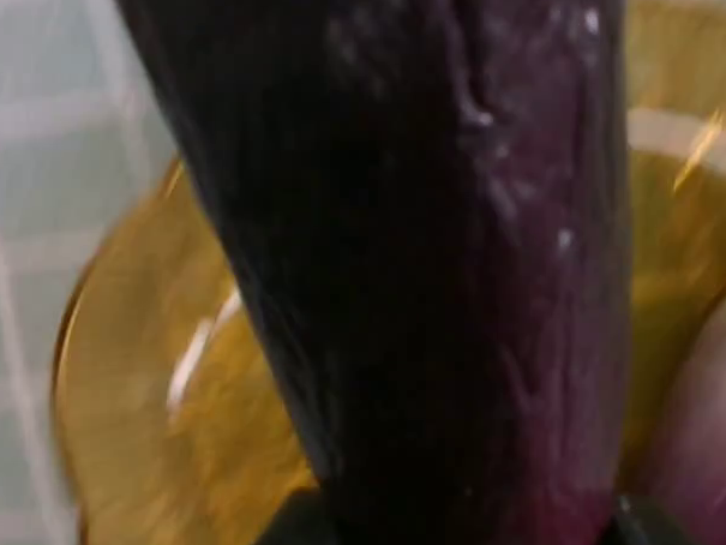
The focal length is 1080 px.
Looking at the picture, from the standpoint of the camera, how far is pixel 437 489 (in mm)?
88

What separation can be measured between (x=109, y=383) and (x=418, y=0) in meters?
0.238

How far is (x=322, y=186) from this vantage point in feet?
0.246

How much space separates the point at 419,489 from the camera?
3.46 inches

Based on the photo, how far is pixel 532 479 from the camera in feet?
0.293

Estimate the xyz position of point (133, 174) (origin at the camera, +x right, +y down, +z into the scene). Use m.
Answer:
(-0.064, -0.027, 0.312)

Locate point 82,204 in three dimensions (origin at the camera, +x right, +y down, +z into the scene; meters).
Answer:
(-0.079, -0.019, 0.315)

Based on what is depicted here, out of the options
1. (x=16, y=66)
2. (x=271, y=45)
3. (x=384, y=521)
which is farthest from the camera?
(x=16, y=66)

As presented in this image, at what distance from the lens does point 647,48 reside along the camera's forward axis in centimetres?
27.5

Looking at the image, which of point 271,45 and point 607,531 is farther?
point 607,531

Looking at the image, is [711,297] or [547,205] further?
[711,297]

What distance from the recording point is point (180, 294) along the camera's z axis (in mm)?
289

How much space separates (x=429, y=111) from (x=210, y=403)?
0.228 meters

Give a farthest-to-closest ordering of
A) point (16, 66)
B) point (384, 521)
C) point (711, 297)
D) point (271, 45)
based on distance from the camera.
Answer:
1. point (16, 66)
2. point (711, 297)
3. point (384, 521)
4. point (271, 45)

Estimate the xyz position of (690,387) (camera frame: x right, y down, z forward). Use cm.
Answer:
(8.2, 2.9, 26.4)

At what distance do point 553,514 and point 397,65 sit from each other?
0.143ft

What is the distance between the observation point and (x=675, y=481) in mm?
256

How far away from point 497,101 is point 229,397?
0.228m

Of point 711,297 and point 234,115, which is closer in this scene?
point 234,115

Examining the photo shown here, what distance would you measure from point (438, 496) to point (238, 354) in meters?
0.205

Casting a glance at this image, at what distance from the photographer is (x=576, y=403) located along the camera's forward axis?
0.089 meters

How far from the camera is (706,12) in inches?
10.84

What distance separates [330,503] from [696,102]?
209mm
